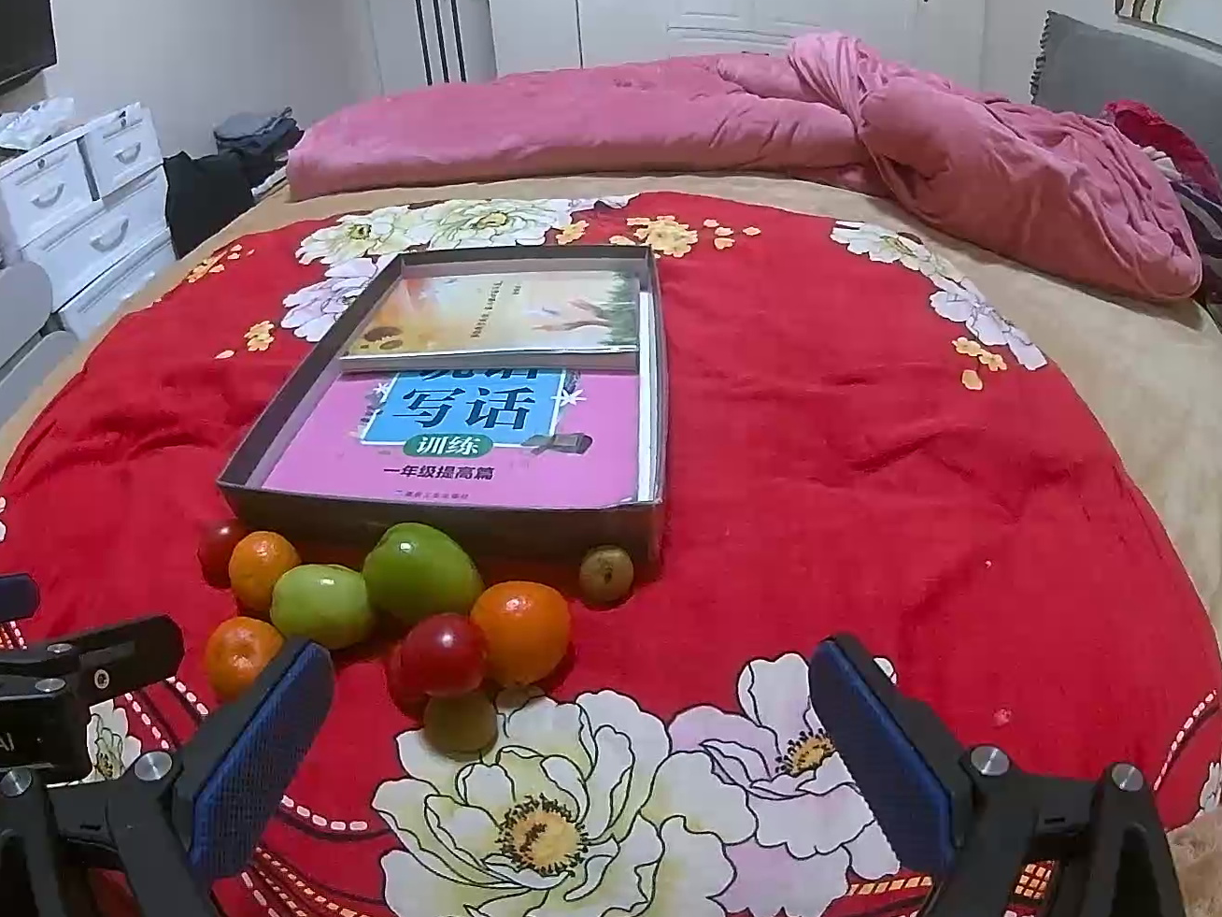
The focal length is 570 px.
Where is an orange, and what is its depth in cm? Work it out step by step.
Location: (521, 619)
Endpoints: (508, 583), (541, 678)
Span in pixels = sqrt((541 - 508)**2 + (678 - 583)**2) = 101 px
Physical span ~ 3.9 cm
Depth = focal length * physical span / span in pixels = 570 * 3.9 / 101 = 22.0 cm
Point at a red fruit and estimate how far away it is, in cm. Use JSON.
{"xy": [443, 657], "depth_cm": 18.4}
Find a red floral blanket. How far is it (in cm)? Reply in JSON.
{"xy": [885, 466], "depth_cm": 28.5}
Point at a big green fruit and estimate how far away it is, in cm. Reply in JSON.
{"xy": [418, 572], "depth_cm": 22.1}
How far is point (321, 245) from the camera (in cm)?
55.4
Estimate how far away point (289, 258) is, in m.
0.541
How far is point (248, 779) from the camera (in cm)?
6.9
